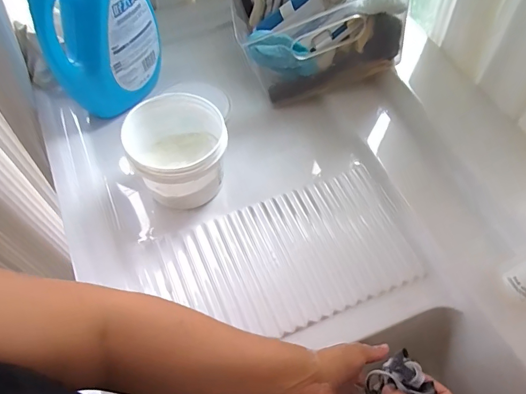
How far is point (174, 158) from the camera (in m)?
0.488
